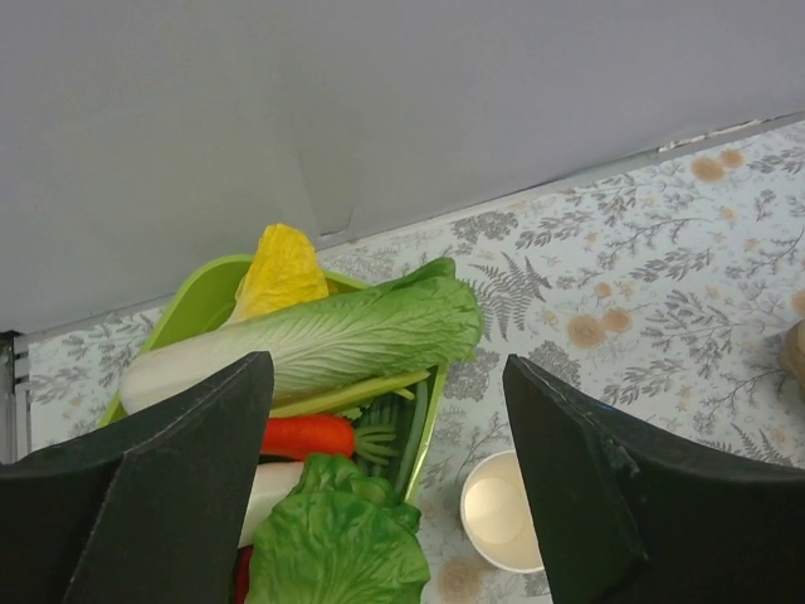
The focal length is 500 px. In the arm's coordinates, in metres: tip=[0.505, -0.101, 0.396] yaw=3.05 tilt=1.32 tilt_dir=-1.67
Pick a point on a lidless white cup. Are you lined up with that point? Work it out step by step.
Lidless white cup: pixel (496, 512)
Going straight down, the gripper lands at: (388, 479)
Error right in the image ≈ 0.098 m
Error up in the image ≈ -0.025 m
Image right, in the arm's axes = (cos(yaw), sin(yaw)) = (cos(3.05), sin(3.05)) = (-0.996, 0.091)
Image up, in the arm's axes = (-sin(yaw), cos(yaw)) = (-0.091, -0.996)
Move = error right × image right + error up × image up = 0.098 × (-0.996, 0.091) + (-0.025) × (-0.091, -0.996) = (-0.095, 0.034) m
Target = tip + move = (0.505, -0.101) + (-0.095, 0.034) = (0.410, -0.067) m
Distance to move = √((-0.095)² + 0.034²) = 0.101 m
Lined up (within 0.02 m)? 0.101 ≥ 0.02, so no
